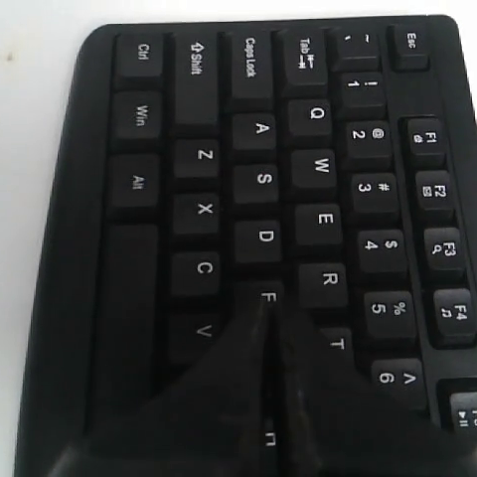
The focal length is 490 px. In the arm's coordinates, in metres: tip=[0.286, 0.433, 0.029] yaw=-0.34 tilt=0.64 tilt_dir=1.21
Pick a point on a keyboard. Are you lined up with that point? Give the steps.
Keyboard: at (268, 161)
Spot straight below the gripper: (266, 357)
Offset right in the image: about 0.000 m
Offset up in the image: about 0.064 m
Image right, in the arm's axes = (cos(yaw), sin(yaw)) = (cos(-0.34), sin(-0.34)) = (0.943, -0.333)
Image up, in the arm's axes = (-sin(yaw), cos(yaw)) = (0.333, 0.943)
Move = offset right * image right + offset up * image up = 0.000 * (0.943, -0.333) + 0.064 * (0.333, 0.943) = (0.021, 0.060) m
New position = tip + move = (0.286, 0.433) + (0.021, 0.060) = (0.307, 0.493) m
Distance to move = sqrt(0.021^2 + 0.060^2) = 0.064 m
Lined up (within 0.02 m)? 0.064 >= 0.02, so no
